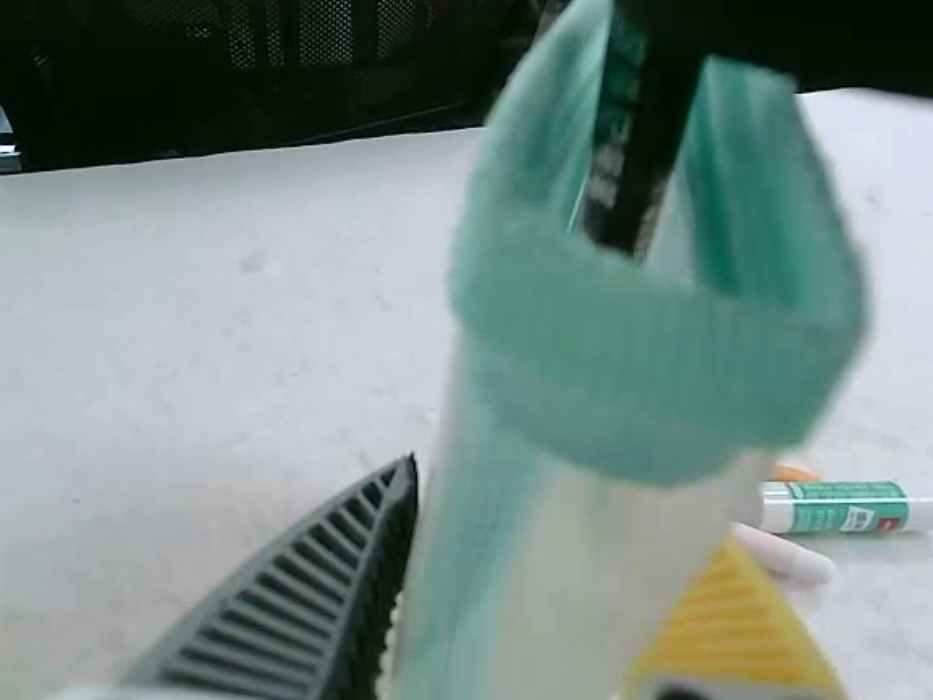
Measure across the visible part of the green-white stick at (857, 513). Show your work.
Actual size ~ 2.0 cm
Opposite edges: (857, 482), (857, 534)
Size in the image = 534 - 482 = 52 px
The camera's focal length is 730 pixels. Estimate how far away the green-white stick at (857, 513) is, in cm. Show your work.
Distance from the camera = focal length * actual size / size in the image = 730 * 2.0 / 52 = 28.1 cm
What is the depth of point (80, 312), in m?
0.370
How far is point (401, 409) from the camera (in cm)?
33.3
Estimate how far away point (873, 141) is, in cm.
56.4
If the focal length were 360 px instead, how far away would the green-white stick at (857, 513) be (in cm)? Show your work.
Distance from the camera = focal length * actual size / size in the image = 360 * 2.0 / 52 = 13.8 cm
